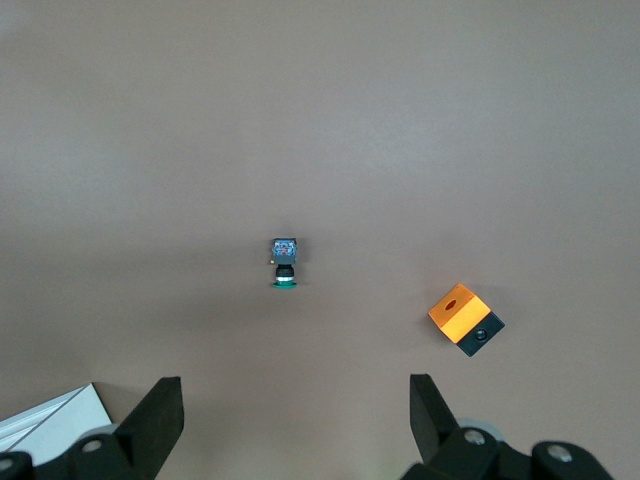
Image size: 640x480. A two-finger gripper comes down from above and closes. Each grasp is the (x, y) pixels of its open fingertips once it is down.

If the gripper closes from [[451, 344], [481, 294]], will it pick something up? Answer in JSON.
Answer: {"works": true}

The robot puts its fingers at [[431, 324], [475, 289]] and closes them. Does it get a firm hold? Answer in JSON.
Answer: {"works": true}

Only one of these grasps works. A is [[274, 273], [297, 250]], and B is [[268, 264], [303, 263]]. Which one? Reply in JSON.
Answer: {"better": "B", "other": "finger_hits_object"}

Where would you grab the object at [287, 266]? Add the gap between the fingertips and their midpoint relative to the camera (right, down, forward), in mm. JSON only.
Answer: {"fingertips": [[269, 261], [302, 262]], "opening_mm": 53, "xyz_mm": [-58, 33, 622]}

